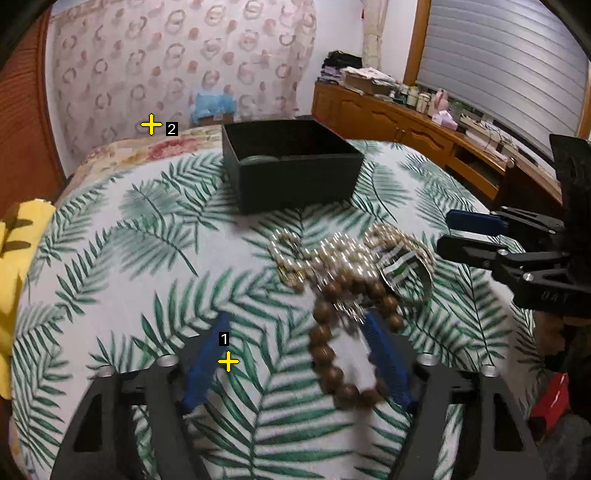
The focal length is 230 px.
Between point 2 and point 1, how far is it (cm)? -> 212.3 cm
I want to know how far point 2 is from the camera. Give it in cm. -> 153.2 cm
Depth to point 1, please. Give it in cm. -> 12.4 cm
